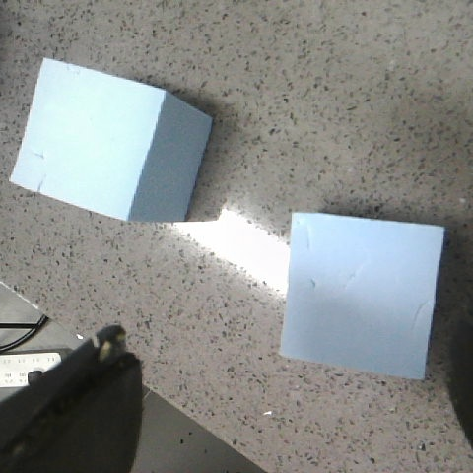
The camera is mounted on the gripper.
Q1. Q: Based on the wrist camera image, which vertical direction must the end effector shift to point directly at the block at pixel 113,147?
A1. Up

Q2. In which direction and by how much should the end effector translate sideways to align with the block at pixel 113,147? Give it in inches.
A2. Left by 3.0 in

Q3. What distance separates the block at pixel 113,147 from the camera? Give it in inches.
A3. ~8.3 in

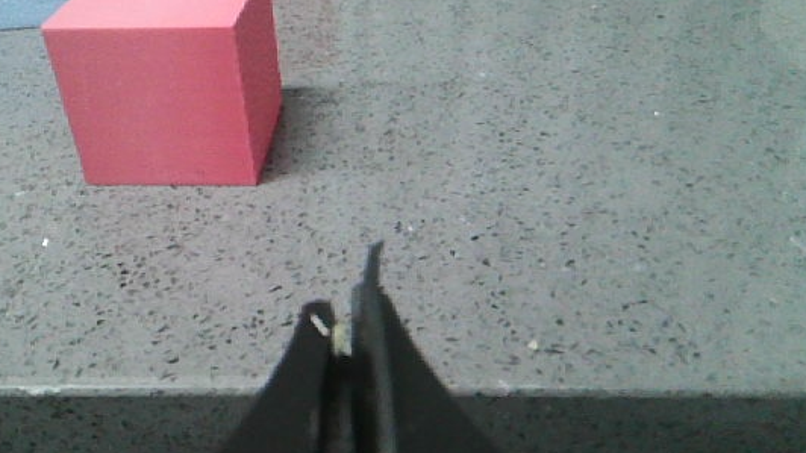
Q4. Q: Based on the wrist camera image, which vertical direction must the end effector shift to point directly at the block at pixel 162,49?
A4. Up

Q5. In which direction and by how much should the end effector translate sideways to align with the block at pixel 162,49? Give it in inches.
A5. Left by 2.3 in

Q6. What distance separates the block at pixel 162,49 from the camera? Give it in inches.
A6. ~9.2 in

